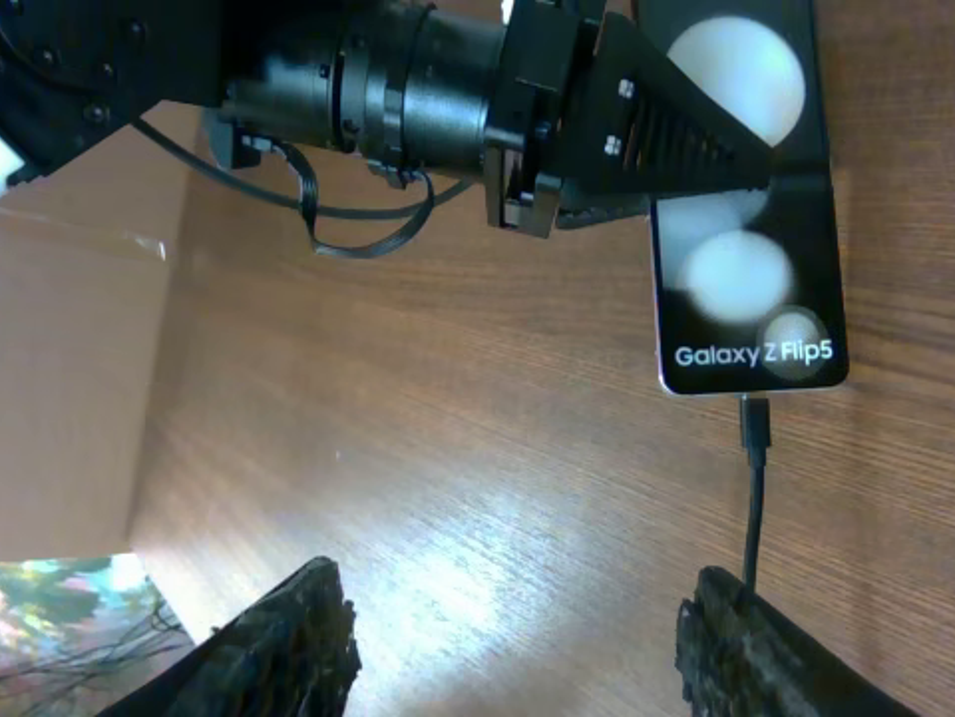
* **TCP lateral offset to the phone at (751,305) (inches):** right 3.3
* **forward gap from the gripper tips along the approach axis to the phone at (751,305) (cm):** 15.4
